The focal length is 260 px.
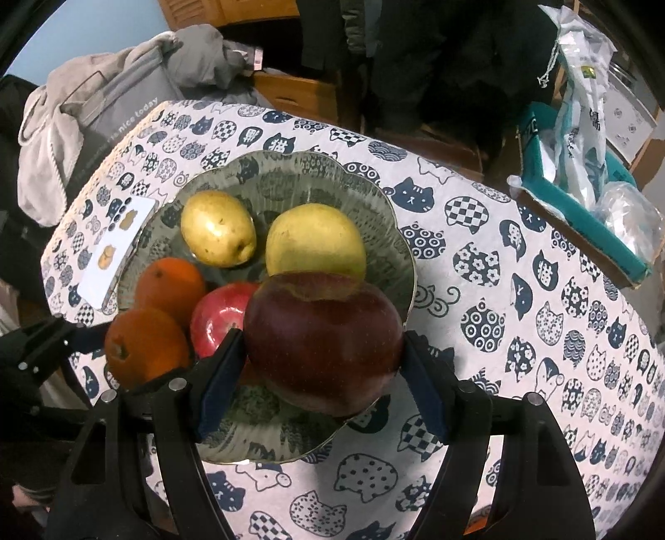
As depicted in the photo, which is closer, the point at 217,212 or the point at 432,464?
the point at 432,464

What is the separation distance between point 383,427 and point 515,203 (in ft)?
0.73

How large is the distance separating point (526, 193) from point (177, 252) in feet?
1.50

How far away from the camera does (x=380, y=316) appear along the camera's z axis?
0.313 feet

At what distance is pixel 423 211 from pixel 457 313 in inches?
3.79

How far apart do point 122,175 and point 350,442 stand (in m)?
0.46

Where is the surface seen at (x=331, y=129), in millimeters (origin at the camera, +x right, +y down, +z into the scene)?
(12, -154, 254)

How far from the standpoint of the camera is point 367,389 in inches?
3.56

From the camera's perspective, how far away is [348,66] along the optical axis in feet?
1.31

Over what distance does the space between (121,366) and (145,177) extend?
0.993 ft

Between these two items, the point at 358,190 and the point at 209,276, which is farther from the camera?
the point at 209,276

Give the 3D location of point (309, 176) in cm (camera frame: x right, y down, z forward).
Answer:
(-1.1, -9.1, 24.0)

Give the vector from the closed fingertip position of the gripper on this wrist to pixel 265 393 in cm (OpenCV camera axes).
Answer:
(-4.4, 5.9, 4.8)

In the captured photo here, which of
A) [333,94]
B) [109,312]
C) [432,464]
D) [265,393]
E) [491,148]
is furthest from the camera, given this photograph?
[333,94]

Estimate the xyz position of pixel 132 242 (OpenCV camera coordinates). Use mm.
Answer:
(-231, -32, 252)

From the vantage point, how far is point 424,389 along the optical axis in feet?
0.26

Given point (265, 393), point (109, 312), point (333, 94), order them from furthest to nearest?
point (333, 94)
point (109, 312)
point (265, 393)

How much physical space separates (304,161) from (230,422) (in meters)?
0.24

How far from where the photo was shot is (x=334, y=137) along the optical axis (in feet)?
0.82

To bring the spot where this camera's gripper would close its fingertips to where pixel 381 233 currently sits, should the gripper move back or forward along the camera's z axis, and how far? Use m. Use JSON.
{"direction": "forward", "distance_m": 0.039}

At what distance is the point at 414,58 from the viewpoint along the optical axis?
0.29 meters

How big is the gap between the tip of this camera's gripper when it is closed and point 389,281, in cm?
5.6

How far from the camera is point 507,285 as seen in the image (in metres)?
0.16

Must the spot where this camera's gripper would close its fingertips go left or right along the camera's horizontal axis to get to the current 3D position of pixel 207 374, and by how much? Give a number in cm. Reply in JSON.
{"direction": "left", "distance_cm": 4.1}

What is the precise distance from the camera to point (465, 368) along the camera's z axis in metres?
0.15

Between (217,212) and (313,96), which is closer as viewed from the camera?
(217,212)

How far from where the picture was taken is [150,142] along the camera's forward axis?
1.018 ft
